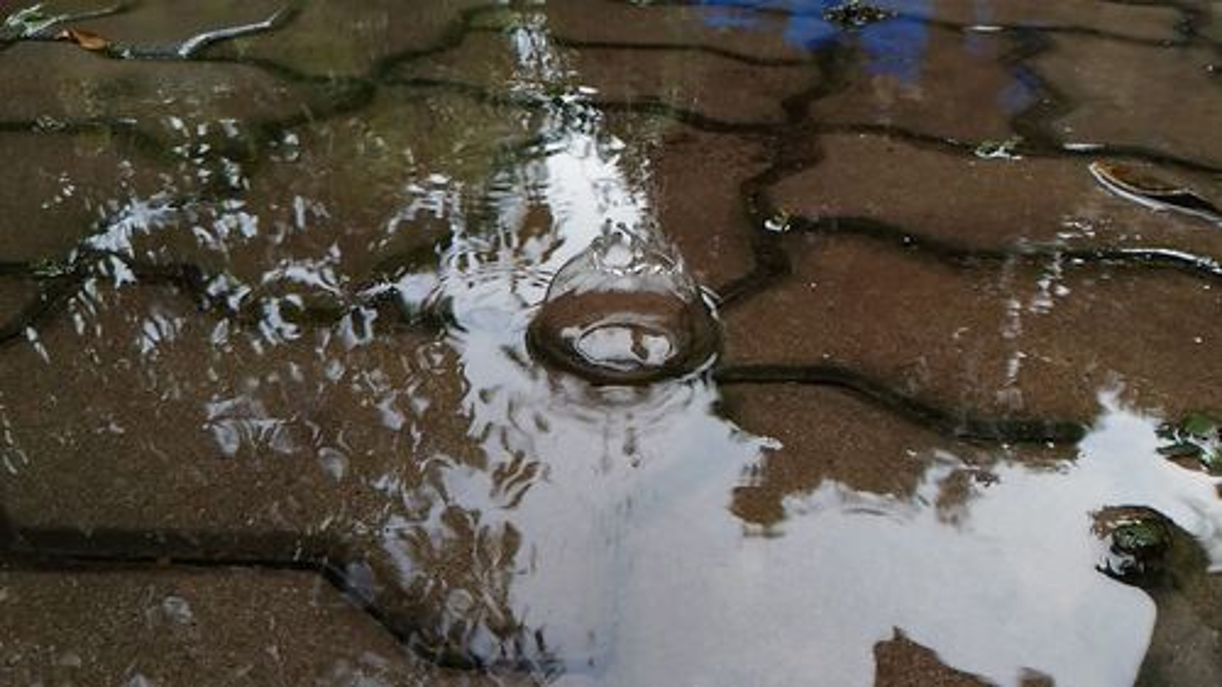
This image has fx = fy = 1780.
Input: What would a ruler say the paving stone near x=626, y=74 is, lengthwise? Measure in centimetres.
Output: 20.0
